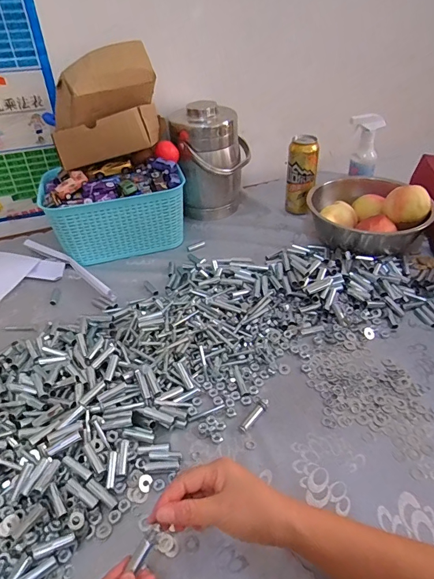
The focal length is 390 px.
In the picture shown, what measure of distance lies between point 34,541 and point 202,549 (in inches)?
6.83

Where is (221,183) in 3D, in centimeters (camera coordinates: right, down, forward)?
(1.0, -24.3, 88.3)

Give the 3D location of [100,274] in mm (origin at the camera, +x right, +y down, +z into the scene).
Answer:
(-227, -30, 753)

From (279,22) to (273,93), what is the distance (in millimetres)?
149

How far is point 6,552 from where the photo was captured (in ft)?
1.30

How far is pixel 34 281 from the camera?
752mm

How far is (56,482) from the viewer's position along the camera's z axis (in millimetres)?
433

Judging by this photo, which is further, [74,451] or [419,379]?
[419,379]

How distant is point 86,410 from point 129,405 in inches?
2.09

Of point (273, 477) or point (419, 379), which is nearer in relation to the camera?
point (273, 477)

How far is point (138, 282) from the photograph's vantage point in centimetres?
73.1

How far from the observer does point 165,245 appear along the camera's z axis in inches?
31.89

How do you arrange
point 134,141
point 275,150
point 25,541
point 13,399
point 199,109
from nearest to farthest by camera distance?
1. point 25,541
2. point 13,399
3. point 134,141
4. point 199,109
5. point 275,150

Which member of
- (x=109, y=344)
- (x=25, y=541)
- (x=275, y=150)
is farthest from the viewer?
(x=275, y=150)

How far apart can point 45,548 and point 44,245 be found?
593 millimetres

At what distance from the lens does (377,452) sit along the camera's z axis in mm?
461

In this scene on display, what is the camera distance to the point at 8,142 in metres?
0.80

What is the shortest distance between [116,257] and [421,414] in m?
0.60

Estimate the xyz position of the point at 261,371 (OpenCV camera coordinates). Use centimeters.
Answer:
(6.4, 11.8, 55.7)

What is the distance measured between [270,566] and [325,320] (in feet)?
1.15

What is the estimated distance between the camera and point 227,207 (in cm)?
91.9

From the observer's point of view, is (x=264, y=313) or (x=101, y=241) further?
(x=101, y=241)

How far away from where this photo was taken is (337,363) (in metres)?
0.57
